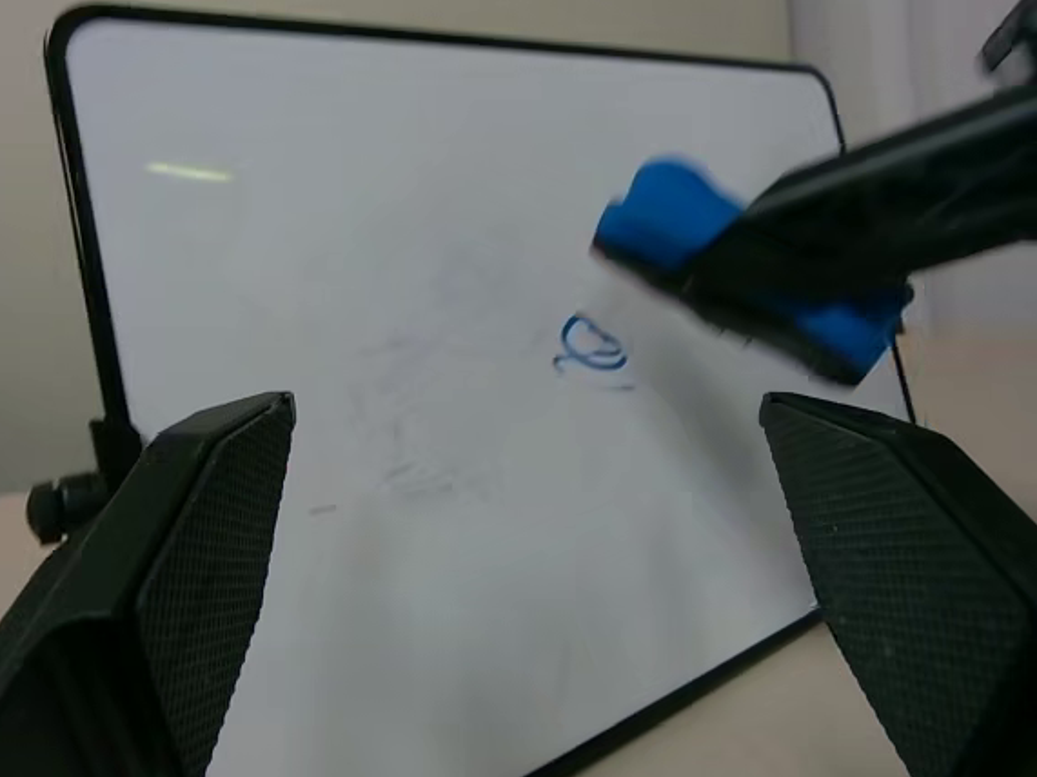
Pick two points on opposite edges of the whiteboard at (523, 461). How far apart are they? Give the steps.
Physical size ≈ 22.9 cm
Endpoints: (422, 35), (589, 739)
Size in pixels = √((589 − 422)² + (739 − 35)²) = 724 px
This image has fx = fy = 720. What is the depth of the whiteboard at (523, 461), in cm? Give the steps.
Depth = focal length × physical size ÷ size in pixels = 720 × 22.9 ÷ 724 = 22.8 cm
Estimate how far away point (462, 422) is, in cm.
21.3
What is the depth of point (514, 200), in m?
0.232
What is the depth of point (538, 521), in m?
0.222
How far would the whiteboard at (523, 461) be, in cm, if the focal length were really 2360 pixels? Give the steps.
Depth = focal length × physical size ÷ size in pixels = 2360 × 22.9 ÷ 724 = 74.6 cm
